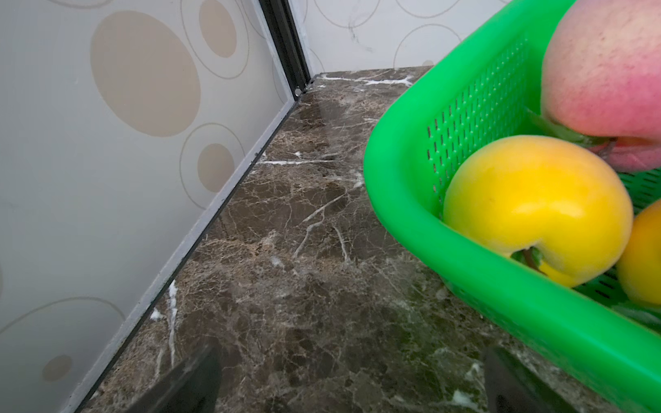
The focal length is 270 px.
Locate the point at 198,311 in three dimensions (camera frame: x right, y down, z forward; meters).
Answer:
(-0.099, 0.074, 0.216)

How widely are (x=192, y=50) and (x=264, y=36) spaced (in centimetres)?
13.9

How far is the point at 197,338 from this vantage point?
0.661ft

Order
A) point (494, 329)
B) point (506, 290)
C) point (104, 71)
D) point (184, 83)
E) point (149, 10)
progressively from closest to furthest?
point (506, 290) < point (494, 329) < point (104, 71) < point (149, 10) < point (184, 83)

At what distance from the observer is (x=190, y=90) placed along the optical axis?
319mm

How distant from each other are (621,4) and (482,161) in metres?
0.078

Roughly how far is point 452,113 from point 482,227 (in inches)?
2.70

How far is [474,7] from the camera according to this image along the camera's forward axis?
0.334m

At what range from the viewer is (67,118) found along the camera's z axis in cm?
22.8

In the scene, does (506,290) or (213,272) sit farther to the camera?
(213,272)

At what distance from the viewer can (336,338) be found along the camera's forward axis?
176mm

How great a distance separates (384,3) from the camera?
36.7cm

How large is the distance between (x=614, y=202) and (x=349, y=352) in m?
0.152

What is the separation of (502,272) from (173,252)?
0.330m

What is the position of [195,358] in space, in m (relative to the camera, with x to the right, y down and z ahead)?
(-0.041, 0.044, 0.088)

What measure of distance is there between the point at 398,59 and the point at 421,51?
0.035 metres

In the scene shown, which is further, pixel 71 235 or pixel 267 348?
pixel 71 235

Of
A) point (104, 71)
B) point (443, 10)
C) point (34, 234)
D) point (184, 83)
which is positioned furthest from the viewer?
point (443, 10)

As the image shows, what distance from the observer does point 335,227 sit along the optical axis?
23.2 cm

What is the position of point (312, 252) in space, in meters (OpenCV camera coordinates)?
(-0.014, 0.035, 0.222)

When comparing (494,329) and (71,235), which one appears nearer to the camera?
(494,329)

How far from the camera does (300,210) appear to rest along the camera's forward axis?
0.255m

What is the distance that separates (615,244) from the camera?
0.112 m
